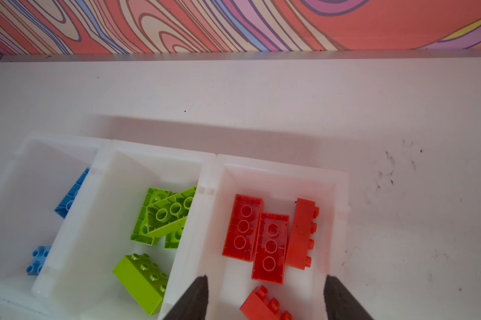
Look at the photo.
Prompt: Is the green bin near (114, 170) on the right-hand or left-hand side of the blue bin near (37, 159) in this picture?
Response: Right.

Prompt: Advancing 24 cm: do the gripper fingertips pass the green bin near (114, 170)? Answer yes or no.
Response: Yes.

Prompt: What depth direction, closer to the camera or farther from it, takes the red bin near (340, 195) to the blue bin near (37, 159)?
Response: Farther.

Prompt: In the picture, is the red bin near (340, 195) further left or further right than the blue bin near (37, 159)?
Response: Right.

